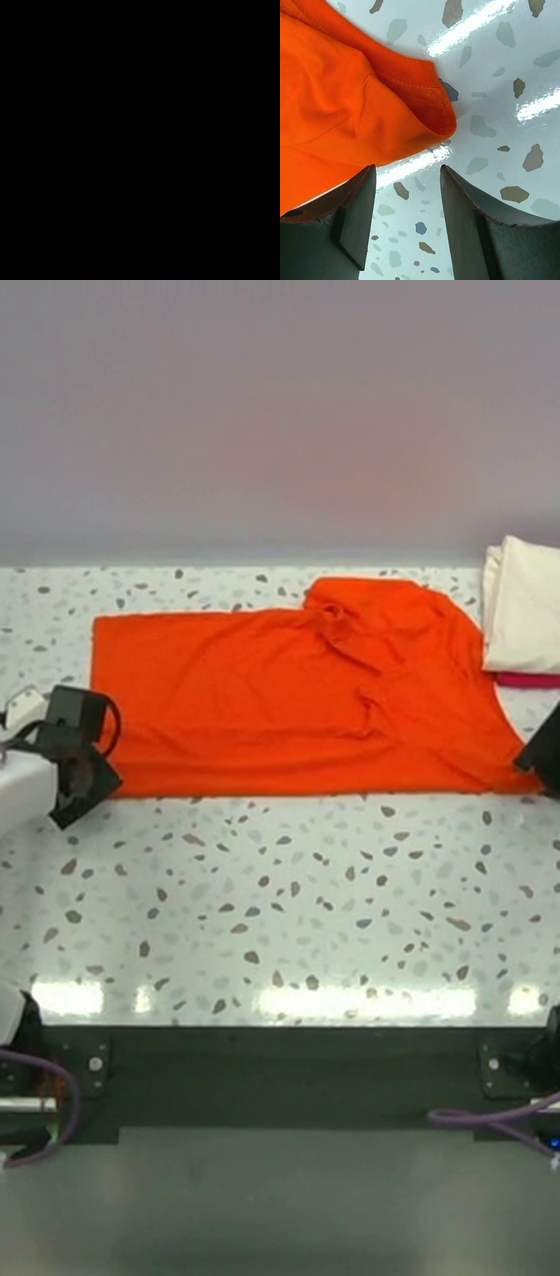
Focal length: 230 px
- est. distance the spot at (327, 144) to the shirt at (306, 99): 4 centimetres.
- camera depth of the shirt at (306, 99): 20 centimetres.
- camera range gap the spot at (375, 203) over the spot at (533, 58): 8 centimetres.
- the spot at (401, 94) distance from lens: 17 centimetres.
